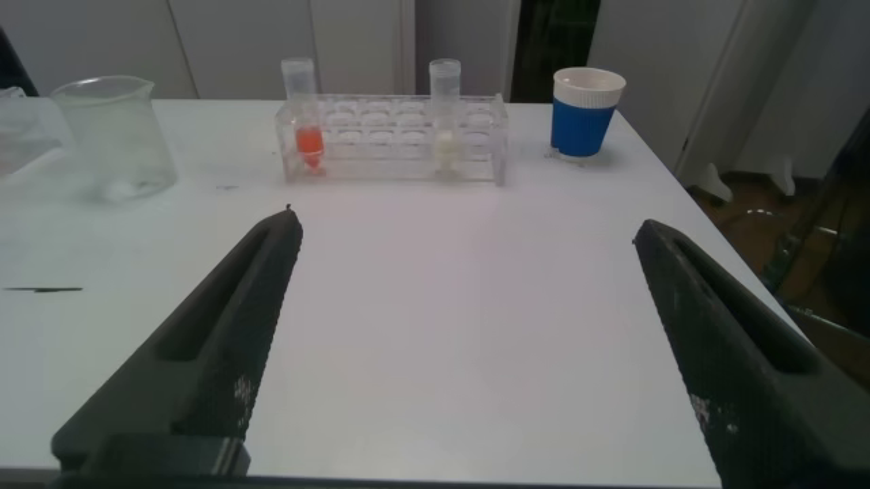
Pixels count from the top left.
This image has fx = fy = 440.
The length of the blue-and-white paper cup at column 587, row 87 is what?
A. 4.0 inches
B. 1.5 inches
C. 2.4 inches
A
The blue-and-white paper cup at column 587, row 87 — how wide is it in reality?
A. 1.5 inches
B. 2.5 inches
B
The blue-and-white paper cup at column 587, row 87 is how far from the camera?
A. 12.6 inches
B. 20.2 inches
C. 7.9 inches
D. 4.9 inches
B
